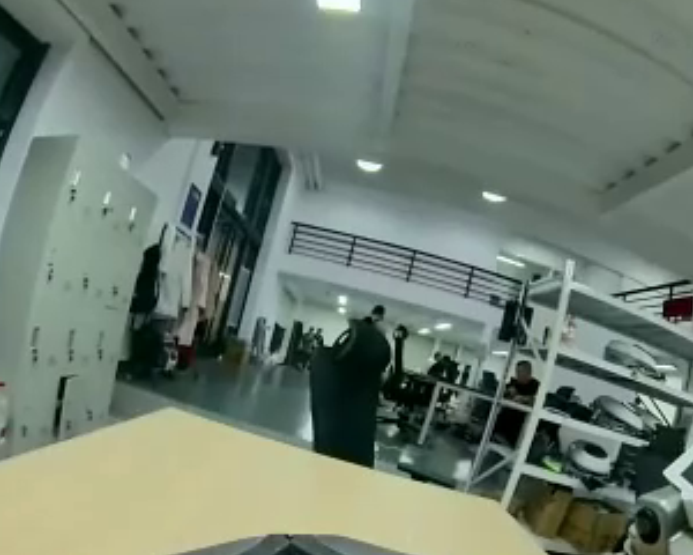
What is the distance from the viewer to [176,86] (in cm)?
271.7

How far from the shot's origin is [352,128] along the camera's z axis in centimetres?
286.4

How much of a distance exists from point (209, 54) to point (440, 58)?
155.1cm

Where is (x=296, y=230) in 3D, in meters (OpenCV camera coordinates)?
(-0.705, -0.700, 5.160)

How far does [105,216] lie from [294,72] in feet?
5.34

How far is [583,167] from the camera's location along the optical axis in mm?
2575

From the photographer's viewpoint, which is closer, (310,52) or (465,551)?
(465,551)

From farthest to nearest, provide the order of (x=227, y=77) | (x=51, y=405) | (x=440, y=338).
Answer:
(x=440, y=338), (x=227, y=77), (x=51, y=405)

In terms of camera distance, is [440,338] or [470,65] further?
[440,338]

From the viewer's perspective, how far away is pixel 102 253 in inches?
74.62

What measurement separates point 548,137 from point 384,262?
2868mm

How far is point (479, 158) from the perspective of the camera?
9.248 ft

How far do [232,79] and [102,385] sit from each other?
2515mm

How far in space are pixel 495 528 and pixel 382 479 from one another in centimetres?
30.8

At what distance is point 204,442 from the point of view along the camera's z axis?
0.70 metres

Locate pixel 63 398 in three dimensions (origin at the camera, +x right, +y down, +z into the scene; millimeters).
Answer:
(-1713, 662, 1616)

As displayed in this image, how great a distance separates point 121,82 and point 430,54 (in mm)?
2122

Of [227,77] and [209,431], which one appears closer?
[209,431]

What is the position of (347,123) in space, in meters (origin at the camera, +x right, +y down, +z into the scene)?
(0.031, -1.244, 2.870)

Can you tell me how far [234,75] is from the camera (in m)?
2.54

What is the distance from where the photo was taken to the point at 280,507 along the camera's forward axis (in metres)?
0.51

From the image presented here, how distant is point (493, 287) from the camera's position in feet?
16.41

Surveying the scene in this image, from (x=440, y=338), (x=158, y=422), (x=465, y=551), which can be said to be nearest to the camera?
(x=465, y=551)
